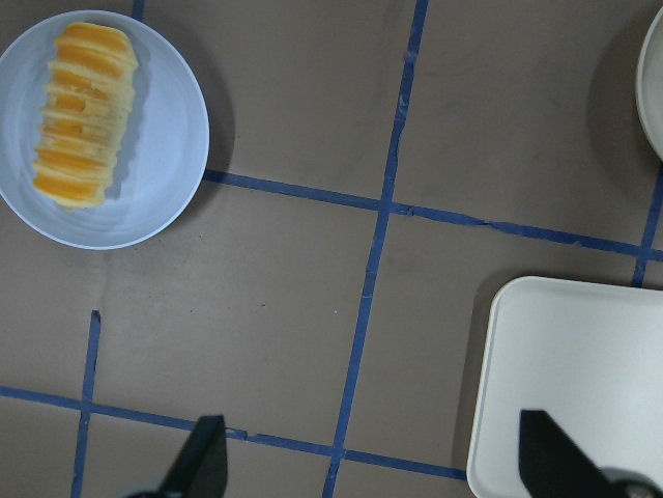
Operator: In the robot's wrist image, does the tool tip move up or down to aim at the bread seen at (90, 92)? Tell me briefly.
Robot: Up, in the image.
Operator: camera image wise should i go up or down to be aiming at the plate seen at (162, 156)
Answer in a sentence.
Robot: Head up to aim at the plate seen at (162, 156).
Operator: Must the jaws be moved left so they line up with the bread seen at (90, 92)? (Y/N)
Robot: Y
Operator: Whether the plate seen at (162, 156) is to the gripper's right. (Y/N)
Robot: N
